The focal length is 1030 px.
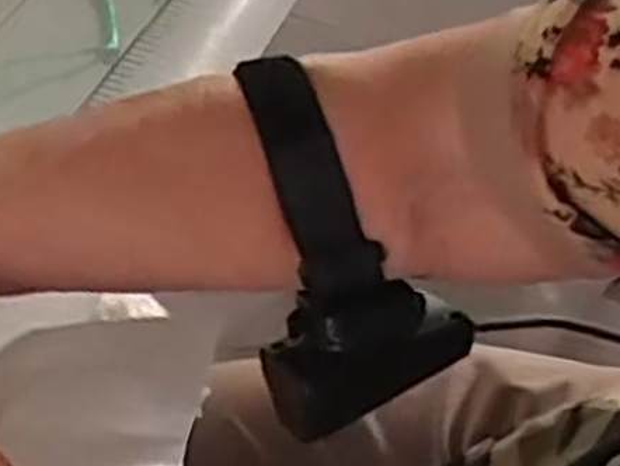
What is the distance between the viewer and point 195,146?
1.026 ft

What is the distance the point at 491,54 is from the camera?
31.7 cm

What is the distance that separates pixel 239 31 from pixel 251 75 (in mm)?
181

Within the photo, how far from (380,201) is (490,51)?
57 mm

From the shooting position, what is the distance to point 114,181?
0.312 metres

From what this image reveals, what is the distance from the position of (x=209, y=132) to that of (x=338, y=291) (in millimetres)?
66

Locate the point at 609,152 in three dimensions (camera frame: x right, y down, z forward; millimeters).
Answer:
(80, -22, 280)

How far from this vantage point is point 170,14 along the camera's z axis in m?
0.488

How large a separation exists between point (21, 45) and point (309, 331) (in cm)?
20.6

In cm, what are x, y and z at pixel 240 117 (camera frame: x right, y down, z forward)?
(-2.1, -3.6, 31.5)

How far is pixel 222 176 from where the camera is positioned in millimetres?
313

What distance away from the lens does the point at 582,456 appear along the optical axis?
440 mm

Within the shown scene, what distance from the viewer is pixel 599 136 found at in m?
0.280

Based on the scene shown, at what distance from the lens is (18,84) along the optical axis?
44.5cm

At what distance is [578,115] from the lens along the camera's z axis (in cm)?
28.3

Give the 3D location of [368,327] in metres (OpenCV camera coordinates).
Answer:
(0.019, 0.031, 0.343)
